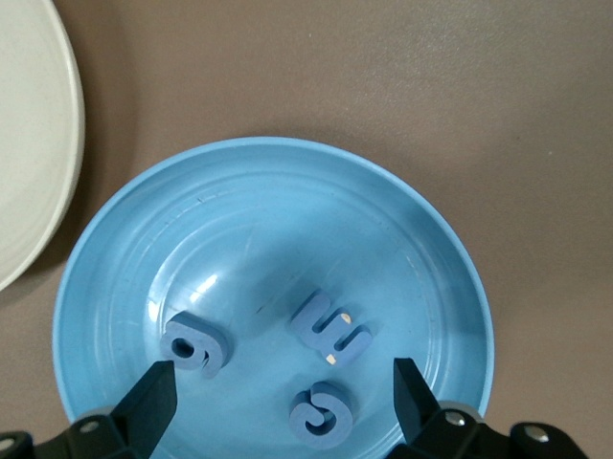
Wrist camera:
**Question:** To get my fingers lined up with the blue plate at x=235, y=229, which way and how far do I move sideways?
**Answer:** 2.4 cm left

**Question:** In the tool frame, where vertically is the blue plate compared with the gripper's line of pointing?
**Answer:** 5.8 cm up

